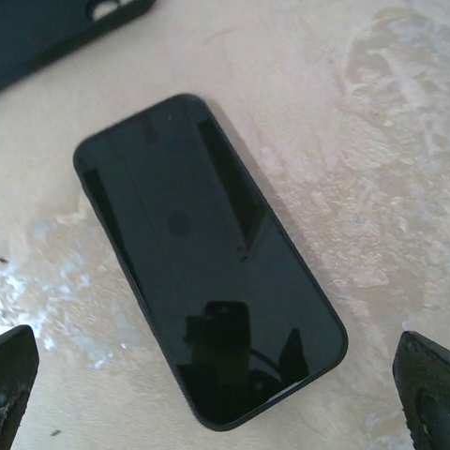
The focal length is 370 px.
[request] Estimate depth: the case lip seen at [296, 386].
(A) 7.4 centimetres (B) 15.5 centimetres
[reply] B
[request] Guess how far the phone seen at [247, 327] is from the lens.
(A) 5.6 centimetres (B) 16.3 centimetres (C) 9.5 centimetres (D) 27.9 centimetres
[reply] B
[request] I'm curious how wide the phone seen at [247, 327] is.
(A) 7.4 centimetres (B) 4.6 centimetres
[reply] A
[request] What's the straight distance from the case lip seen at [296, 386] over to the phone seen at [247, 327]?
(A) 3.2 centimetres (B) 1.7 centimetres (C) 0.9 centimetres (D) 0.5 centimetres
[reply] A
